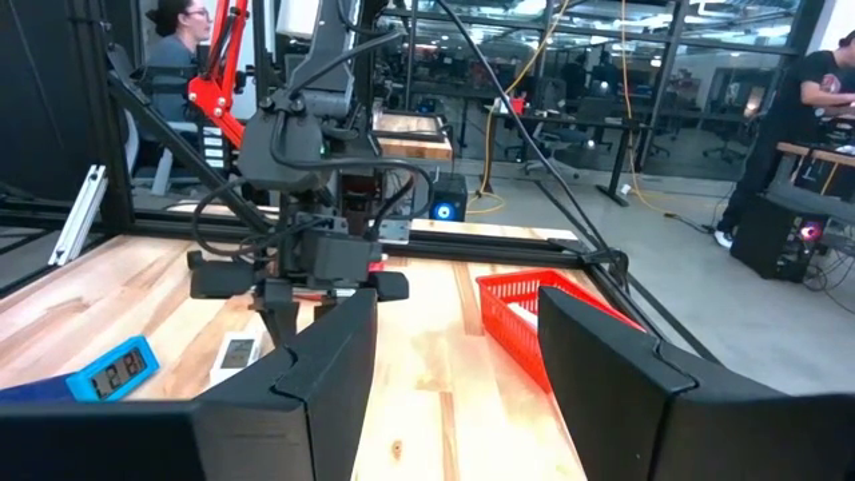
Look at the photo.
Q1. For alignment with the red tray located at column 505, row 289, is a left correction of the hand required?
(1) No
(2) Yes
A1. (1) No

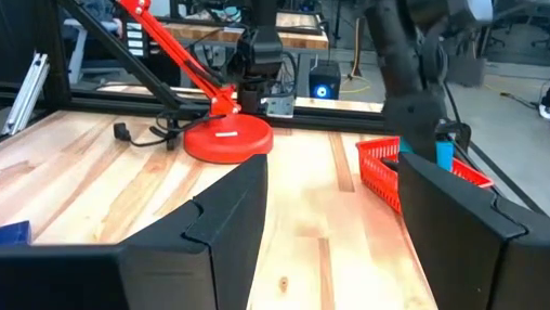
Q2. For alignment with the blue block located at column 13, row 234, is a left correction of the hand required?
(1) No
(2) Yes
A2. (2) Yes

